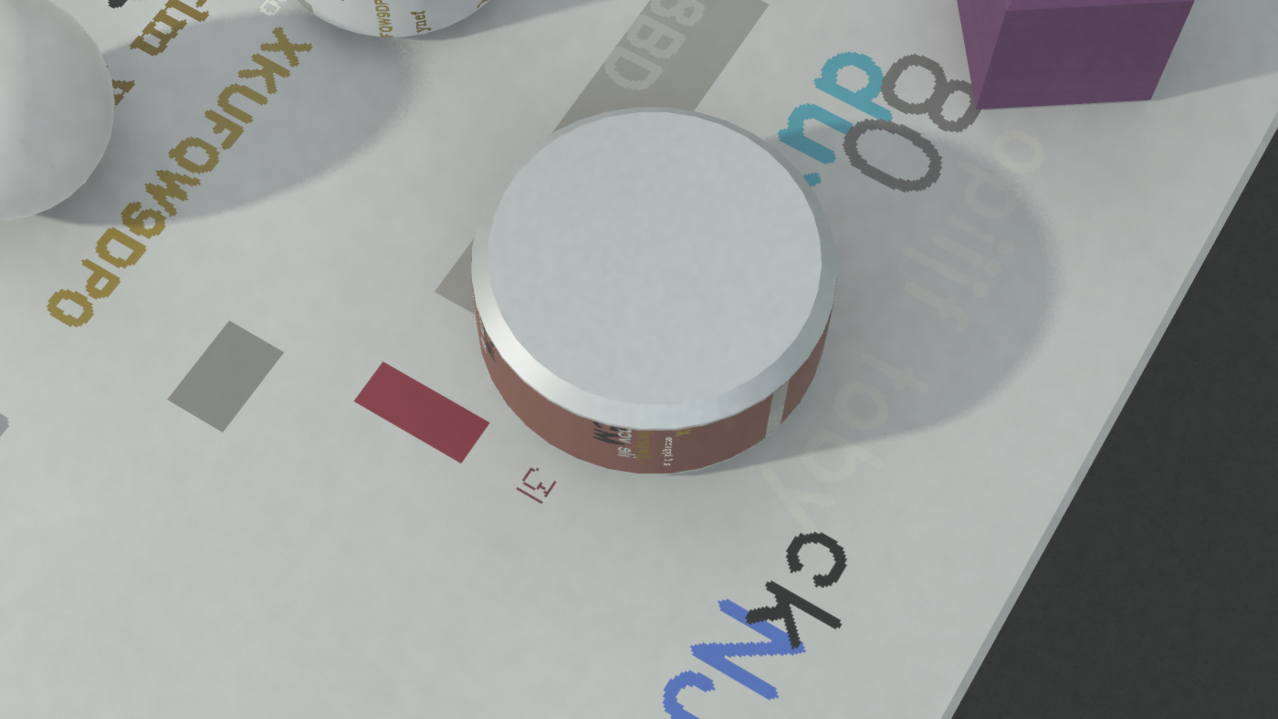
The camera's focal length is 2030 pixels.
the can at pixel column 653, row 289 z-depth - 46.3 cm.
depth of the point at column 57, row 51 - 47.2 cm.
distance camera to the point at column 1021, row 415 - 48.9 cm.
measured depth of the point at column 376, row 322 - 49.7 cm.
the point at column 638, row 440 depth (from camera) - 45.8 cm.
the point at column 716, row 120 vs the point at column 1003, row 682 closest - The point at column 716, row 120.
